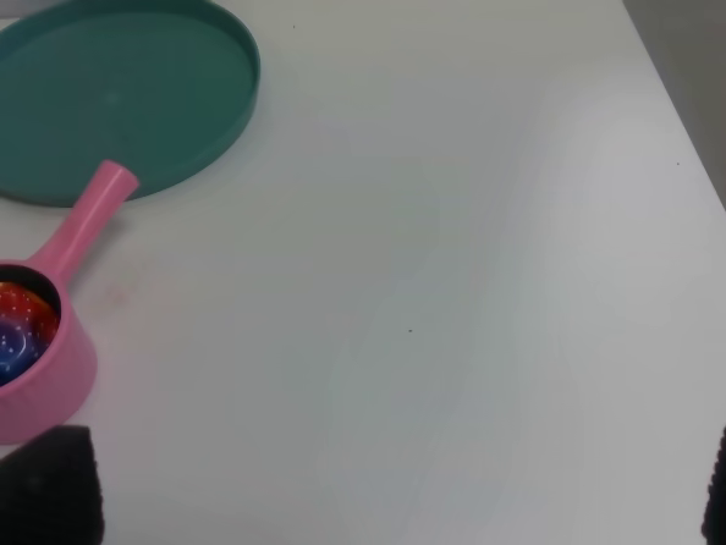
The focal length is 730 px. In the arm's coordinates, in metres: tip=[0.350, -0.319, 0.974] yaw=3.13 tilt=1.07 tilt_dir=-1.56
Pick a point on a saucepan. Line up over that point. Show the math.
Saucepan: pixel (55, 367)
Where the gripper would land: below the picture
Error right in the picture ≈ -0.174 m
Error up in the picture ≈ 0.148 m
Picture right, in the arm's axes = (cos(yaw), sin(yaw)) = (cos(3.13), sin(3.13)) = (-1.000, 0.012)
Picture up, in the arm's axes = (-sin(yaw), cos(yaw)) = (-0.012, -1.000)
Move = error right × picture right + error up × picture up = -0.174 × (-1.000, 0.012) + 0.148 × (-0.012, -1.000) = (0.172, -0.150) m
New position = tip + move = (0.350, -0.319) + (0.172, -0.150) = (0.522, -0.469) m
Length of the move = √(0.172² + (-0.150)²) = 0.228 m
Lined up already (within 0.02 m)? 0.228 ≥ 0.02, so no
